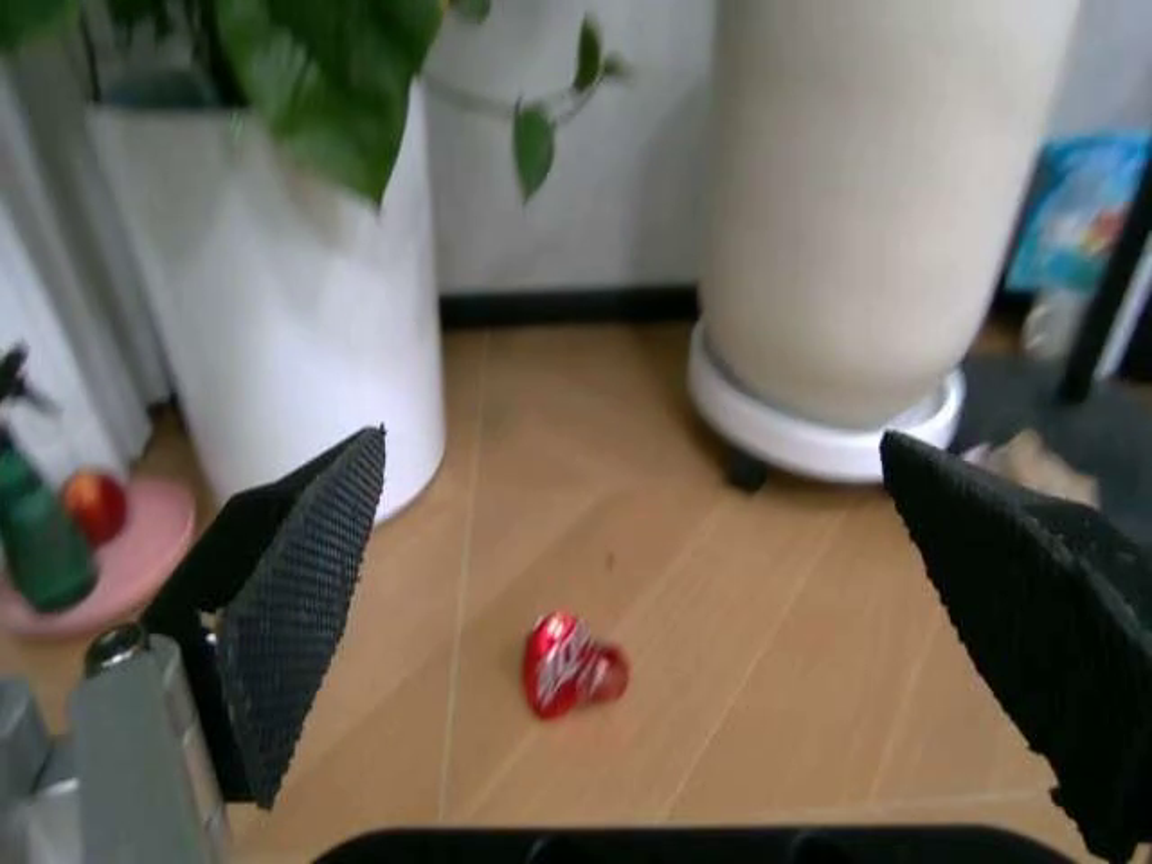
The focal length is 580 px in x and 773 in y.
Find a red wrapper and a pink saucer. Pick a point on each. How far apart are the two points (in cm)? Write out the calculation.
Red wrapper: at (573, 670), depth ≈ 59.8 cm
Pink saucer: at (153, 540), depth ≈ 75.5 cm
Gap across the image ≈ 55.7 cm
Depth gap = 75.5 - 59.8 = 15.7 cm
Distance = sqrt(gap across the image^2 + depth gap^2) = sqrt(55.7^2 + 15.7^2) = 57.9 cm
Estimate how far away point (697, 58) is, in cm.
104.6
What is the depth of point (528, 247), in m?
1.17
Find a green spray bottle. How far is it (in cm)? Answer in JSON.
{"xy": [45, 548], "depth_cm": 66.1}
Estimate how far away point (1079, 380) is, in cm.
85.0
